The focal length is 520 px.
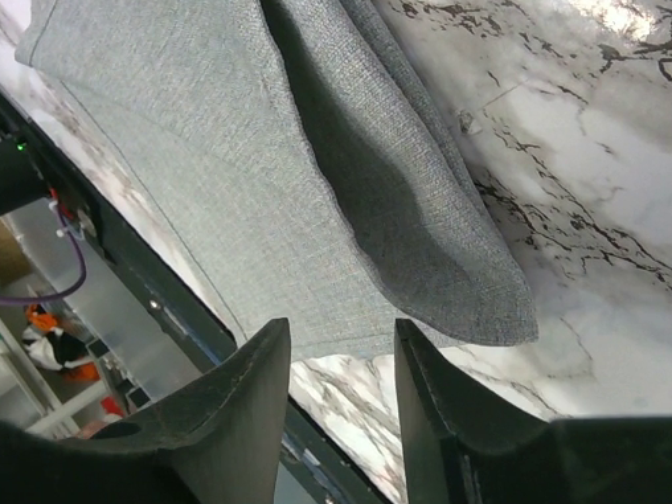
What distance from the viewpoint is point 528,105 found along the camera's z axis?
5.06 inches

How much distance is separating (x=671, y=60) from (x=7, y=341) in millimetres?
2453

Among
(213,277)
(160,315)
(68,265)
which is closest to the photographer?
(213,277)

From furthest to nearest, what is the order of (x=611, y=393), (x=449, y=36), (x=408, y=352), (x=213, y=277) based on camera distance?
(x=213, y=277)
(x=611, y=393)
(x=449, y=36)
(x=408, y=352)

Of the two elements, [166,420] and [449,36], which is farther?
[449,36]

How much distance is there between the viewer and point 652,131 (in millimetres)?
110

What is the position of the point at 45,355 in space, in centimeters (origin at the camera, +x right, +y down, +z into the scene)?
(-115.1, 41.0, 209.6)

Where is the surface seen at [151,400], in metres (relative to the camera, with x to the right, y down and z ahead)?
(-0.305, 0.246, 0.869)

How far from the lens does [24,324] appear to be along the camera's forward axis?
2.19 m

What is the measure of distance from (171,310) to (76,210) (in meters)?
0.14

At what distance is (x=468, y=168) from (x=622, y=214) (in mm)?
45

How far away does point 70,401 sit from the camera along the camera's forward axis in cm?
202.3

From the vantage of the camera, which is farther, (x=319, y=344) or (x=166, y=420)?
(x=319, y=344)

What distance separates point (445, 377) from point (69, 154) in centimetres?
45.4

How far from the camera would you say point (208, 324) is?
429 mm

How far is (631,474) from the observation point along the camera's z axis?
0.03 meters

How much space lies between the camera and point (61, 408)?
2.01m

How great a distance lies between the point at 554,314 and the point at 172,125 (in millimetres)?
198

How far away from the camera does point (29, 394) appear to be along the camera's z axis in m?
2.00

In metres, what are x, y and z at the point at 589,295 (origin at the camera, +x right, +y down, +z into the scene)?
(0.072, 0.012, 0.144)

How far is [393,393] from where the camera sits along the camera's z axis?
0.26m

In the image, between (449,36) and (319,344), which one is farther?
(319,344)

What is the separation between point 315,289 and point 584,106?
0.16 metres
